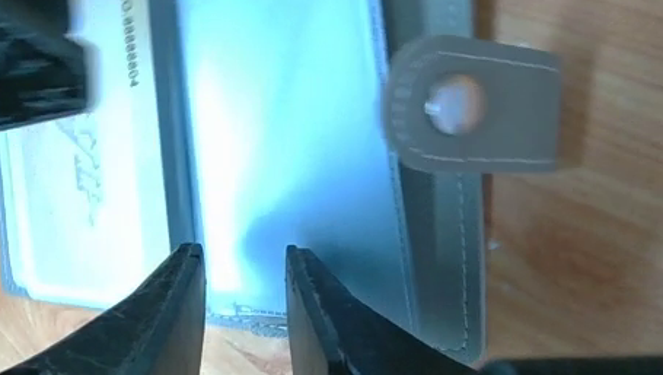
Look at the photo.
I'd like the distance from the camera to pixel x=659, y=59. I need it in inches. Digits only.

4.7

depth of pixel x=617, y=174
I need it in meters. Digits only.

0.126

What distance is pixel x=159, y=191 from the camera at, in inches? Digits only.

6.2

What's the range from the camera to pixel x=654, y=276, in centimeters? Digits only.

12.5

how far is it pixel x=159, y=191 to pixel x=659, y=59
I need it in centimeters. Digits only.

11.2

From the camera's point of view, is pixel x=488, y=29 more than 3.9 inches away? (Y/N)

Y

